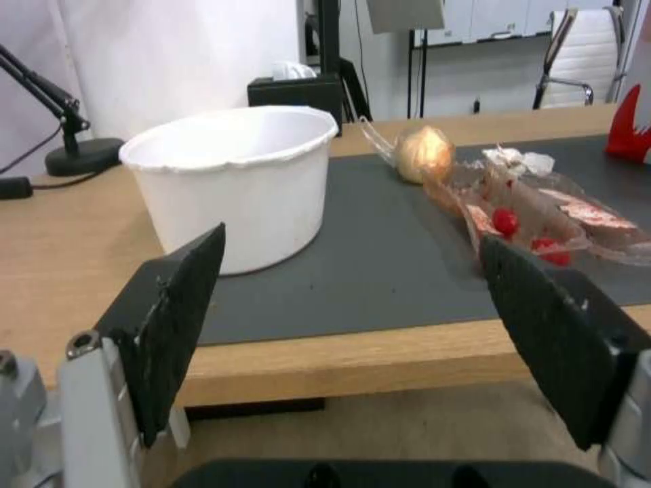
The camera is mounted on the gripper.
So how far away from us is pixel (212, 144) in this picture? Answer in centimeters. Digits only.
46.6
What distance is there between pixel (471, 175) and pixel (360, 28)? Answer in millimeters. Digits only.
2693
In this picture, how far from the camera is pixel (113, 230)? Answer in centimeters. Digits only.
44.0
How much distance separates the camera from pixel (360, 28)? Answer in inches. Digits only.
110.3
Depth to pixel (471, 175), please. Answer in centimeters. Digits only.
45.1
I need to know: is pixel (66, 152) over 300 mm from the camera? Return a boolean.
true
